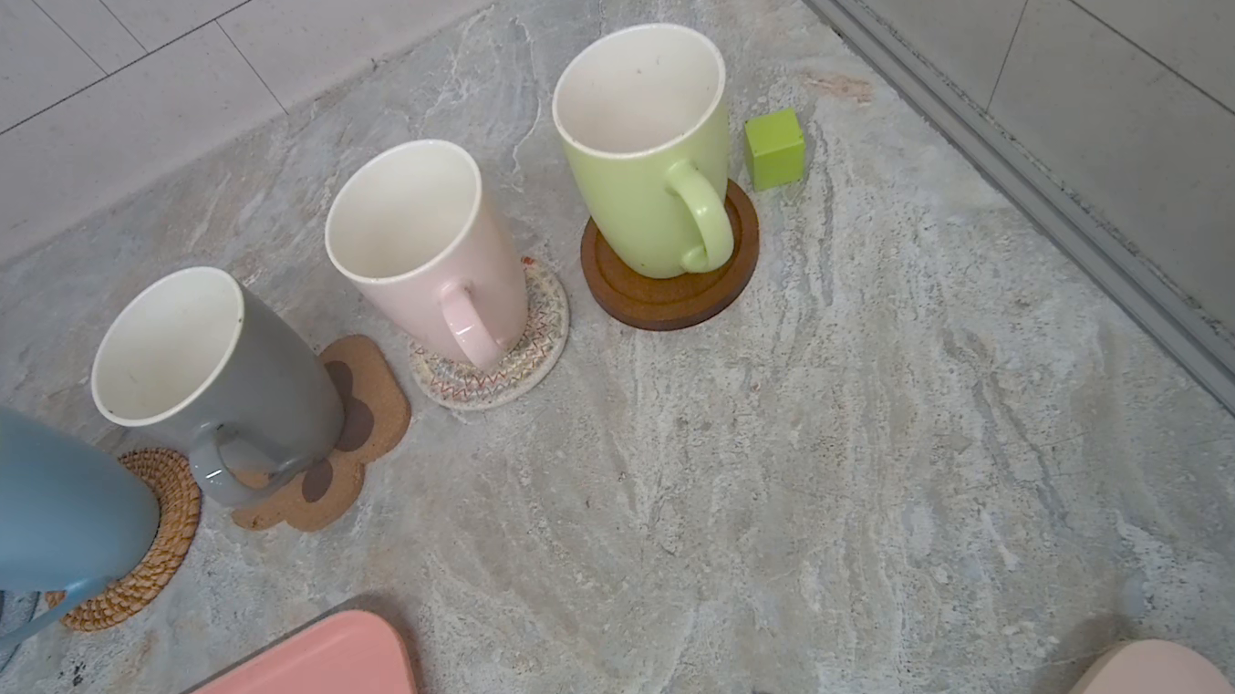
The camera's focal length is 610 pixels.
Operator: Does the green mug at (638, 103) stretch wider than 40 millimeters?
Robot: yes
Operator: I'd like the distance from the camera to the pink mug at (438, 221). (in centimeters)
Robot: Estimated at 34.1 centimeters.
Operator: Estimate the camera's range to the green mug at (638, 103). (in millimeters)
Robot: It's roughly 328 millimeters from the lens.
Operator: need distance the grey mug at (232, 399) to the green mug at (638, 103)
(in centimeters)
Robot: Straight line: 24.4 centimeters.
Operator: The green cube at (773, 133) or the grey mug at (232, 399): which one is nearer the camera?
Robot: Looks like the grey mug.
